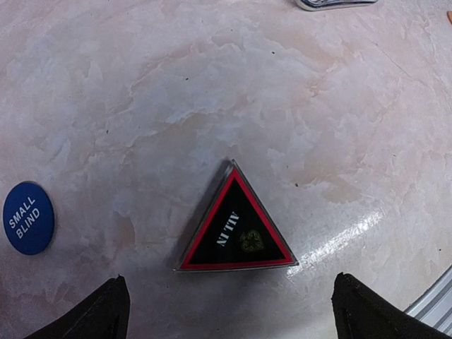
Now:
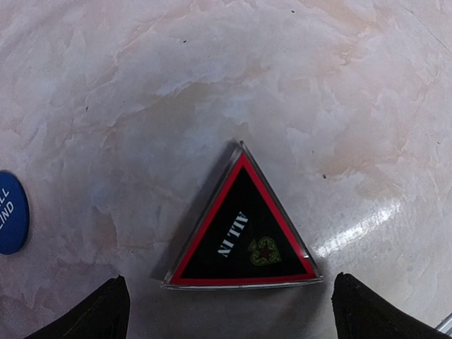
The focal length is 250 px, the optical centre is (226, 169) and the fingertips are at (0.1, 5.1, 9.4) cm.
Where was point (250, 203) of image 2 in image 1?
[240, 205]
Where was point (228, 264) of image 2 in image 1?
[224, 252]
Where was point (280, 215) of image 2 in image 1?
[263, 214]
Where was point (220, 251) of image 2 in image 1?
[218, 242]
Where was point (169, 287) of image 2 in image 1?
[179, 273]
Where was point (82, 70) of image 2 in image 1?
[101, 99]
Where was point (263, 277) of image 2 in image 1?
[251, 261]
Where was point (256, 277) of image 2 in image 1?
[246, 261]
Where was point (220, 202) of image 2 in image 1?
[218, 205]
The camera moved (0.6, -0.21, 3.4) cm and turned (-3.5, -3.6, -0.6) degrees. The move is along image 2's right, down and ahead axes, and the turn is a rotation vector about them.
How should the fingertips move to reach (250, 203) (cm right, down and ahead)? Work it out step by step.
In image 1: (240, 205)
Lens distortion: small
With the camera's turn undone = (240, 205) rotated by (3.5, 3.6, 0.6) degrees = (255, 190)
Shift in y = 190 - 203 = -13 px
Pixels from centre = 190 - 169 = 21 px
Depth = (focal length · move down - pixels from centre · move ahead) / shift = (250 · (-0.21) - 21 · 3.4) / (-13) = (-52.5 - 71.4) / (-13) = -123.9 / (-13) = 9.5 cm
Right of the camera = (x - centre x) · depth / focal length = (250 - 226) · 9.5 / 250 = 0.9 cm
Down from the camera = (y - centre y) · depth / focal length = (203 - 169) · 9.5 / 250 = 1.3 cm
Offset = (right, down, depth) - fingertips = (0.9, 1.3, 9.5) - (0.1, 5.1, 9.4) = (0.8, -3.8, 0.1) cm
Is that point where the fingertips would close? no
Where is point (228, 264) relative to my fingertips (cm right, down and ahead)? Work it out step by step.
In image 1: (224, 252)
Lens distortion: small
With the camera's turn undone = (224, 252) rotated by (3.5, 3.6, 0.6) degrees = (239, 236)
Shift in y = 236 - 264 = -28 px
Pixels from centre = 236 - 169 = 67 px
Depth = (focal length · move down - pixels from centre · move ahead) / shift = (250 · (-0.21) - 67 · 3.4) / (-28) = (-52.5 - 227.8) / (-28) = -280.3 / (-28) = 10.0 cm
Right of the camera ≈ 0.1 cm
Down from the camera ≈ 4.0 cm
Offset = (right, down, depth) - fingertips = (0.1, 4.0, 10.0) - (0.1, 5.1, 9.4) = (0.0, -1.1, 0.6) cm
Is that point where the fingertips would close? maybe
